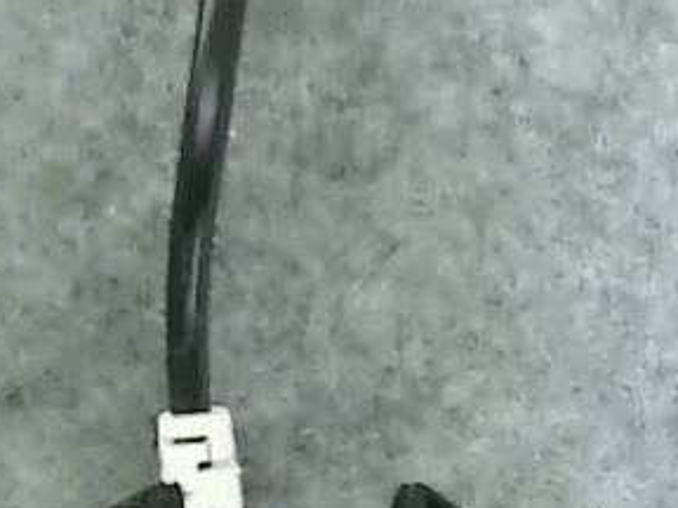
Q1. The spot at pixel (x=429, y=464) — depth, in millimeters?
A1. Around 157 millimeters

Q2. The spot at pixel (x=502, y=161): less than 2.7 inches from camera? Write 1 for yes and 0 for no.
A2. 0

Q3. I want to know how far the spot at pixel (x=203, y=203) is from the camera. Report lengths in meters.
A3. Around 0.140 meters

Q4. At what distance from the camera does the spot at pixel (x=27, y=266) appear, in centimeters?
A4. Around 13.8 centimeters

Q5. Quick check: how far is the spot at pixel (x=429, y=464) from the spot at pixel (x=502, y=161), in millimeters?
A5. Around 47 millimeters

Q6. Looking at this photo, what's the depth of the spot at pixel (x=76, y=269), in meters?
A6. Around 0.140 meters

